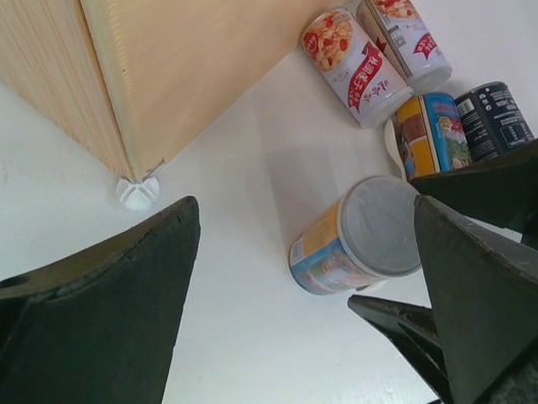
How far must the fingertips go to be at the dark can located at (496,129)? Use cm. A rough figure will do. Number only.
33

